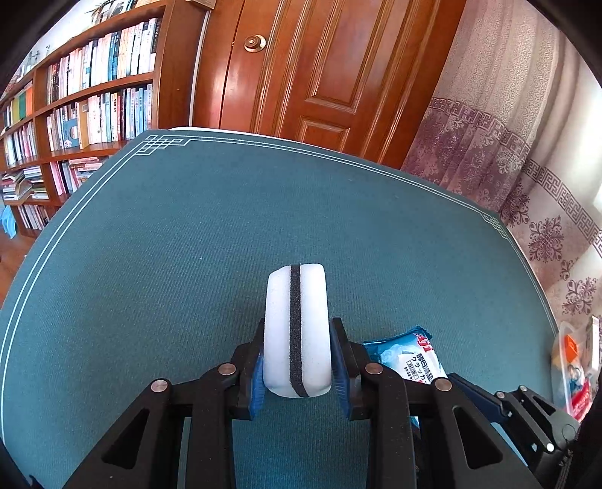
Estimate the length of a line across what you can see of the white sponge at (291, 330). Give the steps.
Real size ≈ 2.8 cm
Edge pixels: (264, 332), (329, 329)
Size in pixels = √((329 - 264)² + (332 - 329)²) = 65 px
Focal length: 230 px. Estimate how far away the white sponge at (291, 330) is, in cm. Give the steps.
Depth = focal length × real size / size in pixels = 230 × 2.8 / 65 = 9.9 cm
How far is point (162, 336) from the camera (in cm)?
11.7
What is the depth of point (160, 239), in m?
0.16
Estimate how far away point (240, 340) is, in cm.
12.9
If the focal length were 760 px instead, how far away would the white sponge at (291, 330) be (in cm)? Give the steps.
Depth = focal length × real size / size in pixels = 760 × 2.8 / 65 = 32.7 cm
